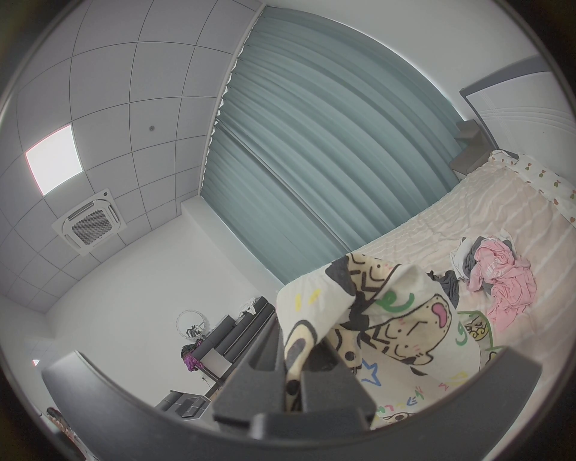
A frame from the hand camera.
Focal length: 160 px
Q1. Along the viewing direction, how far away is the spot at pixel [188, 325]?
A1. Its depth is about 2074mm.

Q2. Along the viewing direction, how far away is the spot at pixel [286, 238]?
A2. Its depth is about 2268mm.

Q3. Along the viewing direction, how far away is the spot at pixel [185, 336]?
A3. Its depth is about 1951mm.

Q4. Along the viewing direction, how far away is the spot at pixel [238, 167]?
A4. Its depth is about 2091mm.

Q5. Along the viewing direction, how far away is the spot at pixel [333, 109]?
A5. Its depth is about 1143mm.

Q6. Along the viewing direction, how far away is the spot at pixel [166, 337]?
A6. Its depth is about 1814mm.

